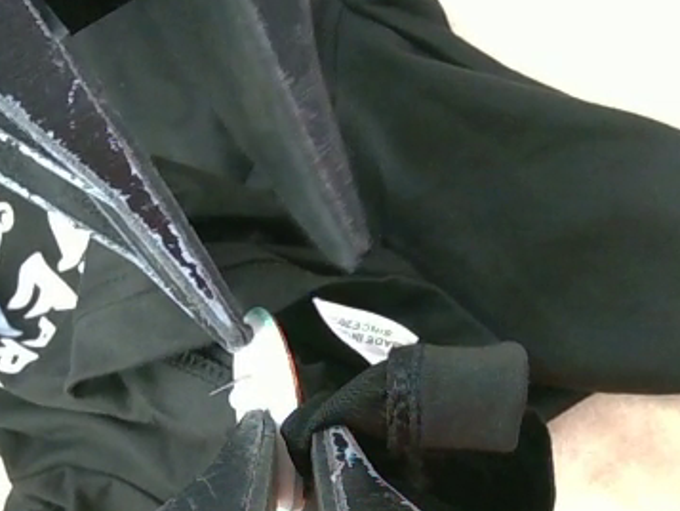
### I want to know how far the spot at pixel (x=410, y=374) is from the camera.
13.7 centimetres.

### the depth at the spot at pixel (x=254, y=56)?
12.9 centimetres.

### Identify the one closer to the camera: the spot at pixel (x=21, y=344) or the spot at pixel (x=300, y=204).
The spot at pixel (x=300, y=204).

